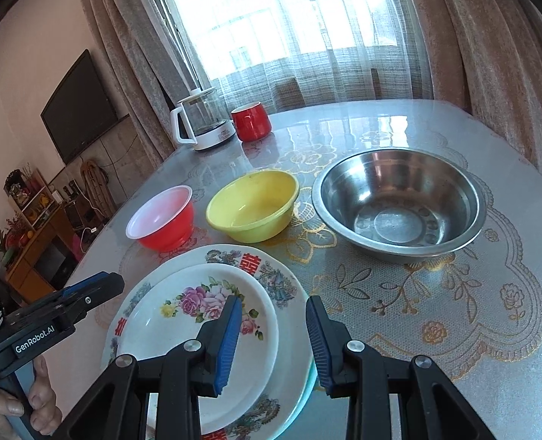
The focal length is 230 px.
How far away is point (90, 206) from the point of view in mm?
1700

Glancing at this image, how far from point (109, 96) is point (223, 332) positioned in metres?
1.638

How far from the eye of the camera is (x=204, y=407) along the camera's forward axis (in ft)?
0.417

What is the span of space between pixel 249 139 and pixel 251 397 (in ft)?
1.804

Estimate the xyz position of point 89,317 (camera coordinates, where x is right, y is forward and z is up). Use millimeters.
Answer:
(-283, 253, -142)

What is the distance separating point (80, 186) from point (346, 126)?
2.243 m

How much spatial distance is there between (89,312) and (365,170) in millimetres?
447

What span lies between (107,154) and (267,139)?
4.968 feet

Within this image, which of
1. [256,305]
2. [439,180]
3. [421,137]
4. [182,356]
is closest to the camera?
[182,356]

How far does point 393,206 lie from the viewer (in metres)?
0.248

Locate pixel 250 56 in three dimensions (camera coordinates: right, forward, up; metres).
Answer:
(-0.092, 0.849, 0.740)

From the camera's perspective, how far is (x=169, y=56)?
801 mm

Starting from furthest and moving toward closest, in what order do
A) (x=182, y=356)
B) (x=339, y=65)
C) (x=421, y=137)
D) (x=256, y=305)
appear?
(x=339, y=65) > (x=421, y=137) > (x=256, y=305) > (x=182, y=356)

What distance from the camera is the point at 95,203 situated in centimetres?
162.0

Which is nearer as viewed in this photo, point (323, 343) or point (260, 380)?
point (323, 343)

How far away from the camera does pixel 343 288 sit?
19.3 centimetres

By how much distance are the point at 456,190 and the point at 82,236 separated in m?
2.262

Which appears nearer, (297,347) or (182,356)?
(182,356)

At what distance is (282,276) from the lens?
17.5 centimetres

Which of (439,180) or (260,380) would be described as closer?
(260,380)

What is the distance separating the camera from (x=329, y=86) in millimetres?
848

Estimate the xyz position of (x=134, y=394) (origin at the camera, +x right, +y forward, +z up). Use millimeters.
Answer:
(-45, 49, -55)

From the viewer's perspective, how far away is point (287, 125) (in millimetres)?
602
